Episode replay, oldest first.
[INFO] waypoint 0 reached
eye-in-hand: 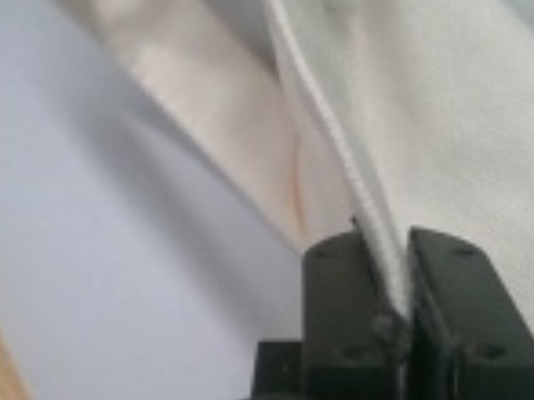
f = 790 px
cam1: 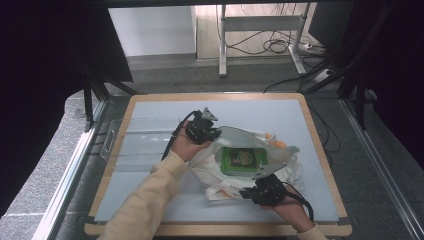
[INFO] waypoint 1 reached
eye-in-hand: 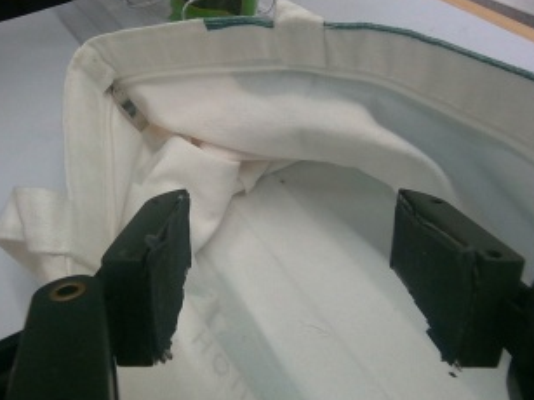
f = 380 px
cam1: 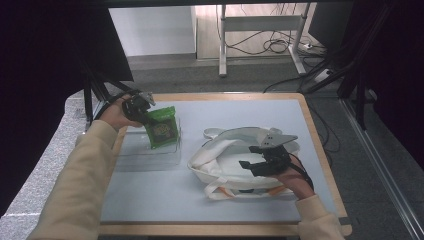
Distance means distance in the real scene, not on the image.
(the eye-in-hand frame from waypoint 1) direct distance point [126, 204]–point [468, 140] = 16.8 cm
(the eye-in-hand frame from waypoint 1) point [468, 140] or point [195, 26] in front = Point [468, 140]
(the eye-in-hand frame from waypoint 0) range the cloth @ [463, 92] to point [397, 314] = 6.9 cm
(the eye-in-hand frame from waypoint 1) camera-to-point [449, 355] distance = 7.6 cm
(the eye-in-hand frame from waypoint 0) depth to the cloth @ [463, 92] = 14.6 cm
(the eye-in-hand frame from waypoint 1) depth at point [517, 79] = 13.7 cm
